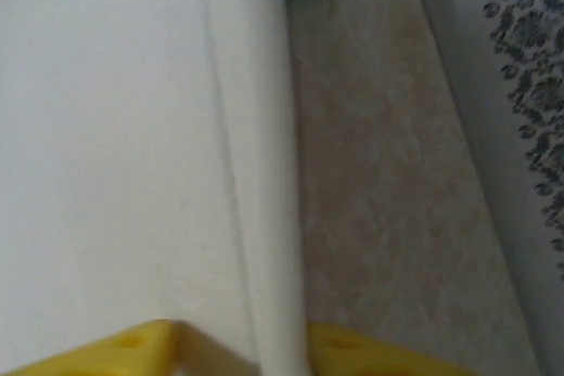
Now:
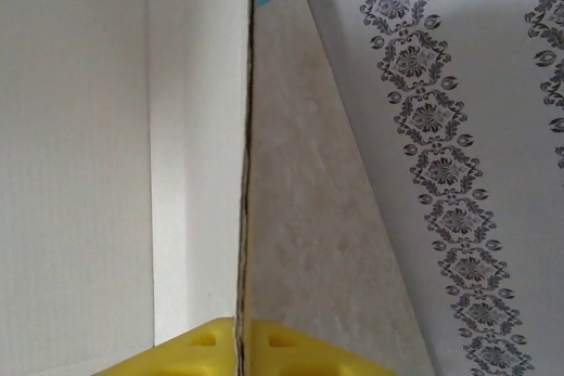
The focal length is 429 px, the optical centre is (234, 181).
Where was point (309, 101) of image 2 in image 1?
[405, 74]
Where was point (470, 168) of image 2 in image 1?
out of view
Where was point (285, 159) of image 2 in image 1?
[373, 133]
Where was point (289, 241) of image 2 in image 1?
[370, 217]
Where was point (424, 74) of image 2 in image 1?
[548, 43]
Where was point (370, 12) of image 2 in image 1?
out of view
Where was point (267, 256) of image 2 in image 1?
[344, 229]
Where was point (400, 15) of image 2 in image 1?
out of view
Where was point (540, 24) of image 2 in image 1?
out of view
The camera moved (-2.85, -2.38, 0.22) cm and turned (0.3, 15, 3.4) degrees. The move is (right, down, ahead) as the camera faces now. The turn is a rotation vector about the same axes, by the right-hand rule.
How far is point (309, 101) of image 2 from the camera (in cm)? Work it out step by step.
Match in image 1: (405, 74)
Lens distortion: small
Without the rotation = (405, 74) rotated by (-0.3, -15, -3.4) degrees = (279, 77)
Disparity in x = 279 - 309 = -30 px
Pixels from centre = 279 - 234 = 45 px
Depth = (focal length × move right - pixels from centre × move ahead) / disparity = (429 × (-2.85) - 45 × 0.22) / (-30) = (-1222.65 - 9.9) / (-30) = -1232.55 / (-30) = 41.1 cm
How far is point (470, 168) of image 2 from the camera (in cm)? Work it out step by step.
Match in image 1: out of view, so can't triangulate
Depth ≈ 42.7 cm
